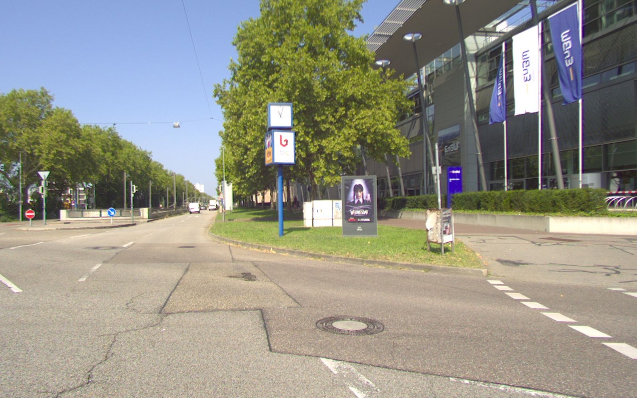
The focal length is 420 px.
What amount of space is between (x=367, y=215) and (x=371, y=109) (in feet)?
39.7

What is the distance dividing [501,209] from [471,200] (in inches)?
103

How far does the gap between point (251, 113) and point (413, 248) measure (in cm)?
1794

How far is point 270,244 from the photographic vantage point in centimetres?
1444

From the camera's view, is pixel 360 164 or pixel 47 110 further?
pixel 47 110

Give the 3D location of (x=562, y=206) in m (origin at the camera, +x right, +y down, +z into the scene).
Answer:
(10.71, 0.31, 19.51)

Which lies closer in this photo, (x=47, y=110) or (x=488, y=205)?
(x=488, y=205)

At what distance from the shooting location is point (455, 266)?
9899 millimetres

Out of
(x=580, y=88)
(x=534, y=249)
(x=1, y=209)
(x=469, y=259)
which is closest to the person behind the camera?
(x=469, y=259)

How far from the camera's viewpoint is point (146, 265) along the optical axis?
1008 centimetres

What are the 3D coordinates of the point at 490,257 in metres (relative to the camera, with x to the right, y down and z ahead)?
(4.65, 1.53, 11.92)

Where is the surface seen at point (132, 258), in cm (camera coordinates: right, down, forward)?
(-507, 159, 1113)

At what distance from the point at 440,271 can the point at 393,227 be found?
14.8 metres

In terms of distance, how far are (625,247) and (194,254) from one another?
12.8m

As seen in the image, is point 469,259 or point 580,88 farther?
point 580,88

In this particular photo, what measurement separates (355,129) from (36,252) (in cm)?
1972

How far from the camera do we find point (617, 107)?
3076 cm

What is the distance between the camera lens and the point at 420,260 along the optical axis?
10.7 metres

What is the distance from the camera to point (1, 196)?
4976 cm

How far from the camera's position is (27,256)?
10.9 meters

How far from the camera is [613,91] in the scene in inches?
1223

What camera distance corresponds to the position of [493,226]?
22586 mm

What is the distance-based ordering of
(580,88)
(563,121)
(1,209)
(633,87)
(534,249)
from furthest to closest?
(1,209)
(563,121)
(633,87)
(580,88)
(534,249)
